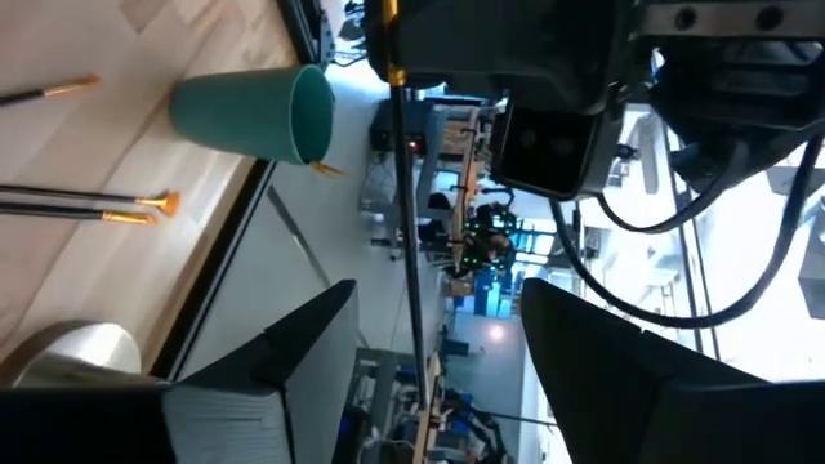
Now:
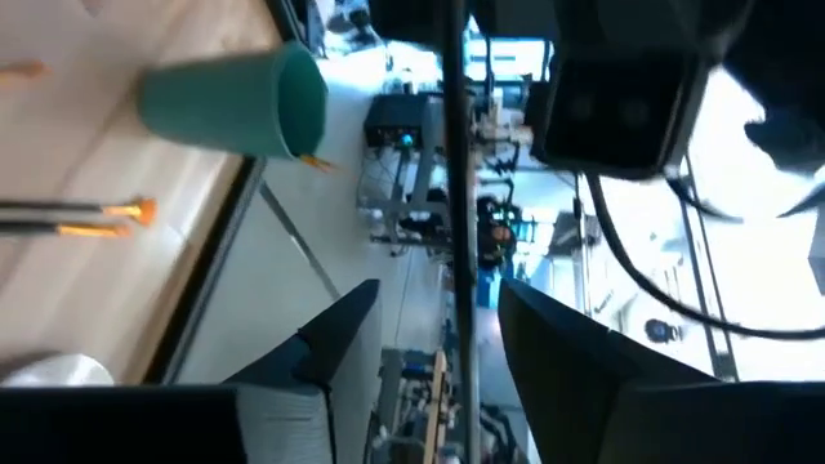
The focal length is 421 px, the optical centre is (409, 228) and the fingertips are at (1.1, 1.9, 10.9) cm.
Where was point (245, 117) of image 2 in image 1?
[262, 125]
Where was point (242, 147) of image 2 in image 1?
[258, 152]
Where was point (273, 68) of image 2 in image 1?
[289, 87]
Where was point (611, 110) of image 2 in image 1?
[548, 143]
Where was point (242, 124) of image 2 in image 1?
[259, 131]
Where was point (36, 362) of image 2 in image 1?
[76, 330]
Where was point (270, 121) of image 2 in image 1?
[284, 130]
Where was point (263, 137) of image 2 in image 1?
[277, 143]
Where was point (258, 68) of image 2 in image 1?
[275, 85]
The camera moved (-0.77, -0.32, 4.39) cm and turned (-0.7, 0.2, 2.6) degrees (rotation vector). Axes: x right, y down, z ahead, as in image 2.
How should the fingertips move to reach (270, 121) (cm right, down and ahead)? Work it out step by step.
Match in image 1: (284, 130)
Lens distortion: small
Corrected for the turn = (284, 130) rotated by (0.7, -0.2, -2.6) degrees = (278, 130)
Disparity in y = 130 - 121 = 9 px, too small to triangulate
Estimated depth ~ 28.1 cm
Right of the camera = (x - centre x) * depth / focal length = (270 - 409) * 28.1 / 421 = -9.3 cm
Down from the camera = (y - centre y) * depth / focal length = (121 - 228) * 28.1 / 421 = -7.1 cm
Offset = (right, down, depth) - fingertips = (-9.3, -7.1, 28.1) - (1.1, 1.9, 10.9) = (-10.4, -9.0, 17.2) cm
Would the fingertips close on that exact spot? no
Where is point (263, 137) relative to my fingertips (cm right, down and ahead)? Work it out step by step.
Match in image 1: (277, 143)
Lens distortion: small
Corrected for the turn = (277, 143) rotated by (0.7, -0.2, -2.6) degrees = (271, 144)
Disparity in x = 271 - 263 = 8 px, too small to triangulate
Estimated depth ~ 29.0 cm
Right of the camera = (x - centre x) * depth / focal length = (263 - 409) * 29.0 / 421 = -10.1 cm
Down from the camera = (y - centre y) * depth / focal length = (137 - 228) * 29.0 / 421 = -6.3 cm
Offset = (right, down, depth) - fingertips = (-10.1, -6.3, 29.0) - (1.1, 1.9, 10.9) = (-11.2, -8.2, 18.1) cm
Would the fingertips close on that exact spot? no
